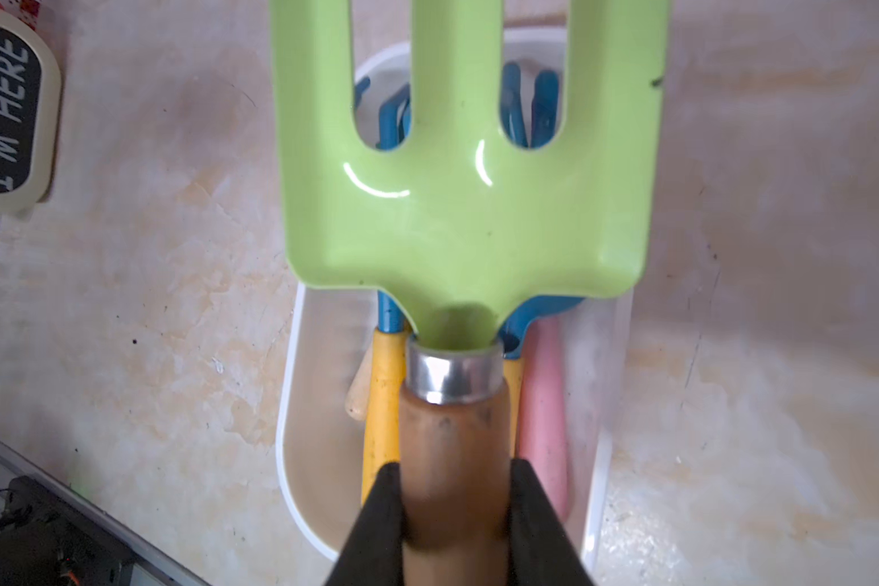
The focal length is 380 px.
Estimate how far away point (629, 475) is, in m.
0.202
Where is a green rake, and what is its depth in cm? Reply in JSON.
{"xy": [463, 205], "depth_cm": 7.1}
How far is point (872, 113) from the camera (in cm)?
17.7
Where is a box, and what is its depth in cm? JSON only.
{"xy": [285, 459], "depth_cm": 20.4}
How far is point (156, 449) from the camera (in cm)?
33.8
